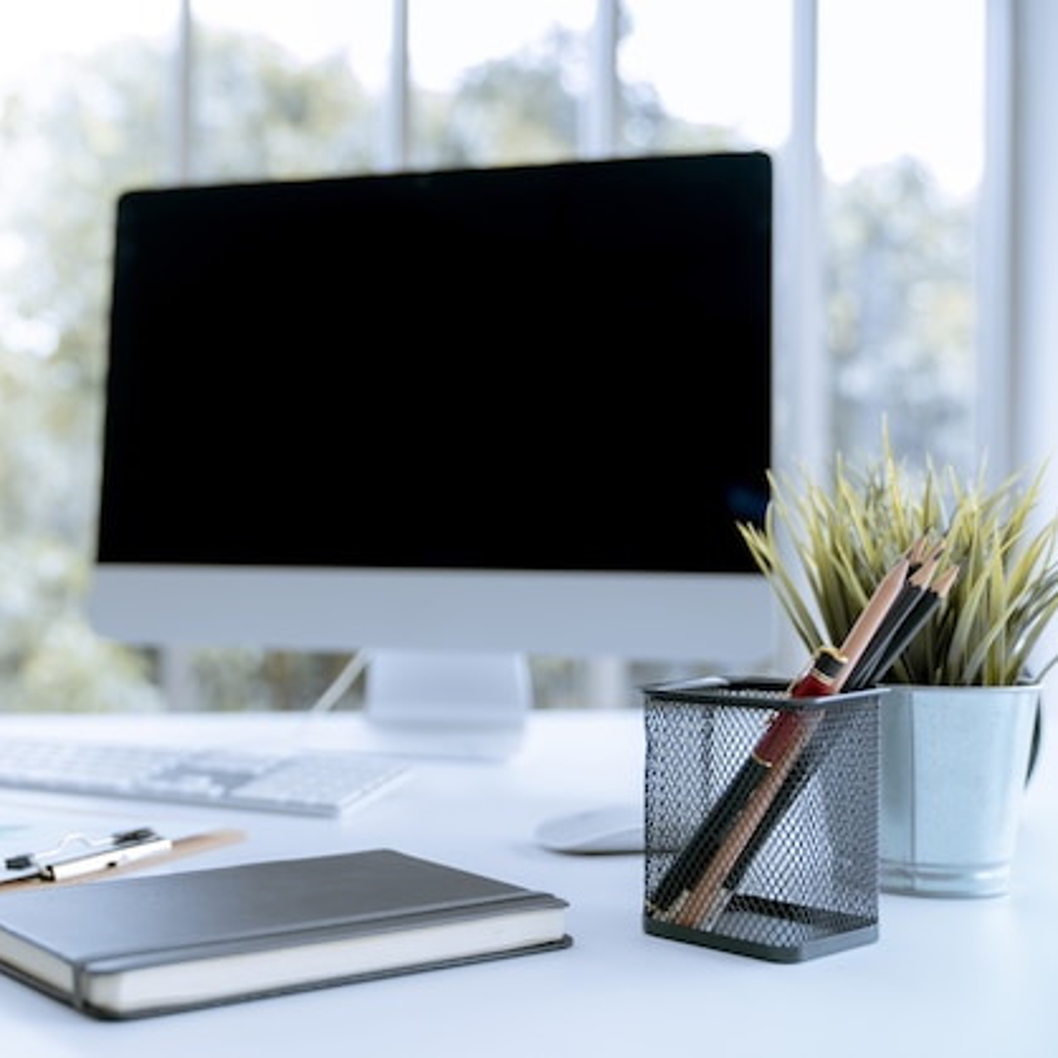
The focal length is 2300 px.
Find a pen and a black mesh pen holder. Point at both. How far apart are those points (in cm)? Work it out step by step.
Pen: at (790, 753), depth ≈ 88.7 cm
Black mesh pen holder: at (760, 818), depth ≈ 88.6 cm
Gap across the image ≈ 2.8 cm
Depth gap = 88.7 - 88.6 = 0.1 cm
Straight-line distance = sqrt(gap across the image^2 + depth gap^2) = sqrt(2.8^2 + 0.1^2) = 2.8 cm
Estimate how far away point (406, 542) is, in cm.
132.9
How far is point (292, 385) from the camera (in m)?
1.38
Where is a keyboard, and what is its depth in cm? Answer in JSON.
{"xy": [122, 768], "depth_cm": 121.1}
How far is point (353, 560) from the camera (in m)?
1.34
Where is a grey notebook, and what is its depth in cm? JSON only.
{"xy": [249, 930], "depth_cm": 82.7}
